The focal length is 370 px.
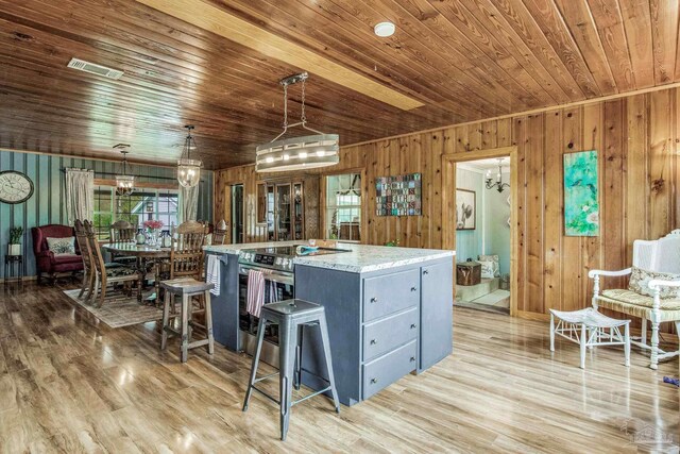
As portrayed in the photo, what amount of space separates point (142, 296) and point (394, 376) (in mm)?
4422

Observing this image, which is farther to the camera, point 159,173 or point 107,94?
point 159,173

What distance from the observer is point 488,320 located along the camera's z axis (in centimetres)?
440

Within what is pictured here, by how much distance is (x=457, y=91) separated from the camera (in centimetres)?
372

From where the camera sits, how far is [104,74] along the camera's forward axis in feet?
10.7

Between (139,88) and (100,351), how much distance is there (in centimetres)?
249

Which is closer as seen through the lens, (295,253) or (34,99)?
(295,253)

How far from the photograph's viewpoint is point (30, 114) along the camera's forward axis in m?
4.46

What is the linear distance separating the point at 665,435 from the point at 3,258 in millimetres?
9361

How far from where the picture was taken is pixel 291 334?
2.11m

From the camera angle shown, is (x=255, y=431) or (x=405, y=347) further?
(x=405, y=347)

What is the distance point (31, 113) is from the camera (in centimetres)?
441

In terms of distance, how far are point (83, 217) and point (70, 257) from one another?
1241 mm

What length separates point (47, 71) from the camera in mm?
3201

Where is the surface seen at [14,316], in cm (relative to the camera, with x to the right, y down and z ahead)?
(-391, 107, 443)

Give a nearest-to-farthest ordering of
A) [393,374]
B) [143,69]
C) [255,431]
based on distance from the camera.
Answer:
[255,431]
[393,374]
[143,69]

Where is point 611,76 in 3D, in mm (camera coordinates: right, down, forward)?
(2450, -1362, 3332)

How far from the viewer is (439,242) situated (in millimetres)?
5199

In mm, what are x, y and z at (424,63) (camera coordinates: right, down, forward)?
(696, -1348, 3041)

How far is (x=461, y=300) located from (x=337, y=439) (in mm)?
3982

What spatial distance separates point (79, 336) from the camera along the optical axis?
3.70m

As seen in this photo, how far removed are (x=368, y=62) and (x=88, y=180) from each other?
7.20 metres

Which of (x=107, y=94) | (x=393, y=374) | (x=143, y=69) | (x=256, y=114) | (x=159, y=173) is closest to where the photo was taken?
(x=393, y=374)
